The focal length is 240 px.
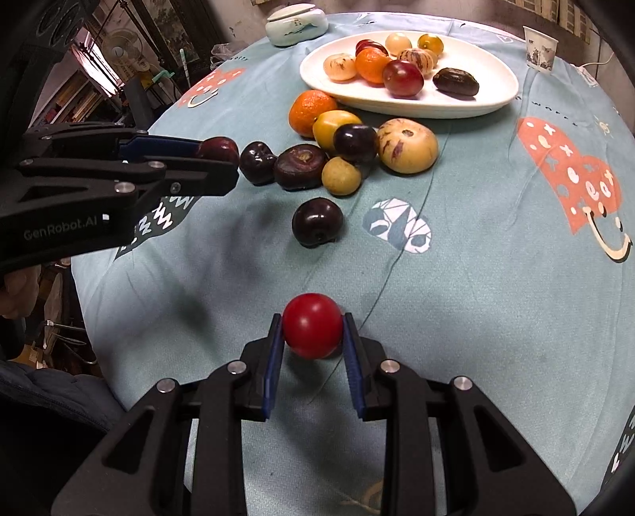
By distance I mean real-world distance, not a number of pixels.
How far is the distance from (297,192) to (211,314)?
0.357 ft

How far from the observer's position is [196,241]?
0.618 ft

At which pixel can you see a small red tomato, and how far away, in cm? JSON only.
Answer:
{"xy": [313, 330], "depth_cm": 10.3}

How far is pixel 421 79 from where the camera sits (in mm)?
163

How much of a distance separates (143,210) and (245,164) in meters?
0.129

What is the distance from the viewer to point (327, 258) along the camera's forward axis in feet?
0.498

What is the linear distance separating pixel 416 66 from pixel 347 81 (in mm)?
88

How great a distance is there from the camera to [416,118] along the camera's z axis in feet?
0.583

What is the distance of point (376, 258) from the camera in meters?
0.144

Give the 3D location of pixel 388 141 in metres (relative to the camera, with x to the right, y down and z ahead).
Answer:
(0.050, -0.079, 0.144)

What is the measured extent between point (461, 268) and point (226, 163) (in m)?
0.142

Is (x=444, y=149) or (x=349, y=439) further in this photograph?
(x=444, y=149)

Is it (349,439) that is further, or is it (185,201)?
(185,201)

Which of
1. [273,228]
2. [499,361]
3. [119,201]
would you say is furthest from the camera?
[273,228]

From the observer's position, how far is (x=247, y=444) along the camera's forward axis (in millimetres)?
113

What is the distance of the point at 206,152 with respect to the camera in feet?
0.370

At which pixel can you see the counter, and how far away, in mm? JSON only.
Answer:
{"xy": [495, 301], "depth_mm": 112}

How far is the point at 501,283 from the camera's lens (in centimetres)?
11.5

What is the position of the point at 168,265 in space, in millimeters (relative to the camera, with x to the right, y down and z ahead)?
(-129, 5, 188)
